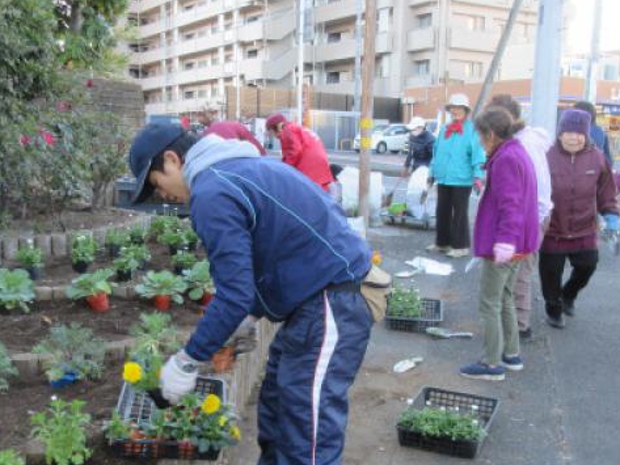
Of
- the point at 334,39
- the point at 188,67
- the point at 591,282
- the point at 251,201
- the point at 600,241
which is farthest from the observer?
the point at 188,67

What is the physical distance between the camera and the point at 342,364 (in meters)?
2.46

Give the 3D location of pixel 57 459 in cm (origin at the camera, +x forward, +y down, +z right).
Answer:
(259, 86, -97)

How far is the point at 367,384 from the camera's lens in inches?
184

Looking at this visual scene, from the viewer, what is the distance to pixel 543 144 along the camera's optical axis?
5.41m

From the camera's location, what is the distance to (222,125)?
3.56 metres

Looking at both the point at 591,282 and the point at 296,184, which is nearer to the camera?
the point at 296,184

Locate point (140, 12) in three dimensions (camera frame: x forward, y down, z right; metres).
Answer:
(72.87, -22.15, -17.17)

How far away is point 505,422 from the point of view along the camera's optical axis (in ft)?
13.5

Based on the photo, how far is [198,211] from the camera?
2293 mm

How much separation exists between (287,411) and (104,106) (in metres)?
9.71

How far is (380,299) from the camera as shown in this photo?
2.65 meters

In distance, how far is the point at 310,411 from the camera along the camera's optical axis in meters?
2.39

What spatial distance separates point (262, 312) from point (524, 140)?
314 cm

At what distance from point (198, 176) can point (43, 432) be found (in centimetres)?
120

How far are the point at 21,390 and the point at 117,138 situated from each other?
5861 millimetres

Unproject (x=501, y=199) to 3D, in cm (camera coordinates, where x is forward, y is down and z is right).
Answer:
(456, -20, 121)

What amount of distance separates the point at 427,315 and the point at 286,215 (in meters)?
3.91

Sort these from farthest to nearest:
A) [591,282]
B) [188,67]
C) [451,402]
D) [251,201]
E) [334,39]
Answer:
1. [188,67]
2. [334,39]
3. [591,282]
4. [451,402]
5. [251,201]

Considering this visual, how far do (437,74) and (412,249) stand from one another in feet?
121

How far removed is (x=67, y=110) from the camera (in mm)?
6933

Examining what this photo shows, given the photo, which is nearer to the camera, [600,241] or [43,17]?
[43,17]

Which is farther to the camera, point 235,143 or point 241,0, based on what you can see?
point 241,0
